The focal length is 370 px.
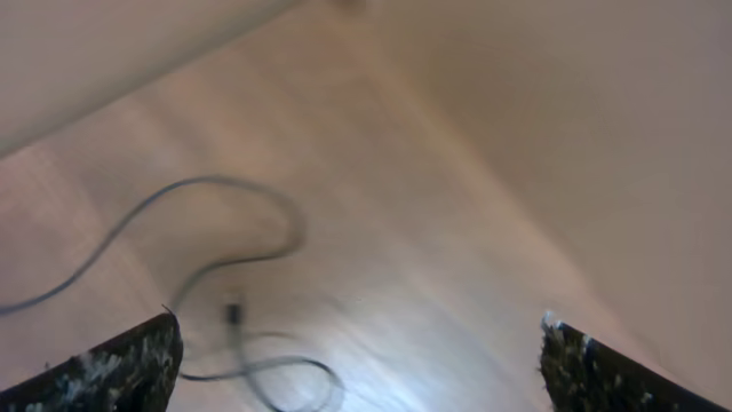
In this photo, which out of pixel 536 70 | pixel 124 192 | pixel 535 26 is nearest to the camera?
pixel 535 26

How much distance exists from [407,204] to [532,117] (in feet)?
0.541

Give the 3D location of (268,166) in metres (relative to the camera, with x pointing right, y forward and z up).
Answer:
(-0.112, 0.420, 0.046)

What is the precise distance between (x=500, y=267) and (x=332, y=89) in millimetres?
304

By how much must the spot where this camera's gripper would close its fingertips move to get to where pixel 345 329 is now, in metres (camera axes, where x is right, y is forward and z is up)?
(-0.021, 0.293, -0.094)

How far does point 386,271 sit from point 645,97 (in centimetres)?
28.6

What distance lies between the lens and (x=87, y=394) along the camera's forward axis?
2.53 inches

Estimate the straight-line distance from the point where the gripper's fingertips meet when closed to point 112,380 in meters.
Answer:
0.054

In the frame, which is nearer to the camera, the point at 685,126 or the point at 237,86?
the point at 685,126

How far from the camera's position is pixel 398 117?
48.2cm

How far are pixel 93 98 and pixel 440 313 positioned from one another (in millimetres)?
443

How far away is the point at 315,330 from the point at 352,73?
320 mm

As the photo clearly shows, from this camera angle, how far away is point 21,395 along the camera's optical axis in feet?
0.187

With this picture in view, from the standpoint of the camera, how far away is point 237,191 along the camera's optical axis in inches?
15.87

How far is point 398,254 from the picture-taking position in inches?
16.82

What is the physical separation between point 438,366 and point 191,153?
0.354m

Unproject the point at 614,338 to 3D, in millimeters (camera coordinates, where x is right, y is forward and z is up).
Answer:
(313, 465, -166)

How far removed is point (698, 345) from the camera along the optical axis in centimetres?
41.2

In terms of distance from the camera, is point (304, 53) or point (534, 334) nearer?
point (534, 334)

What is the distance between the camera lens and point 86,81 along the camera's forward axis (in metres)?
0.379

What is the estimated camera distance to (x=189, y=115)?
16.32 inches

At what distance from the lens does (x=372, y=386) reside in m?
0.378

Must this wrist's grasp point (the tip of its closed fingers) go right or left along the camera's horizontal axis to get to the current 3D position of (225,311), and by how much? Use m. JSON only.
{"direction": "left", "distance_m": 0.138}

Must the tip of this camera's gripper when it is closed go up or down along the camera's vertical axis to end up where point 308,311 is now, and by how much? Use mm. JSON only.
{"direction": "down", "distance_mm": 75}

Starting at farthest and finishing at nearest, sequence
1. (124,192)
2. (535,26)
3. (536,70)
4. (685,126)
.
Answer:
1. (124,192)
2. (536,70)
3. (535,26)
4. (685,126)

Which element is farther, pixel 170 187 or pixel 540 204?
pixel 540 204

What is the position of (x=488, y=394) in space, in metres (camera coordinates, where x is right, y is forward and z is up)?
(0.134, 0.405, -0.206)
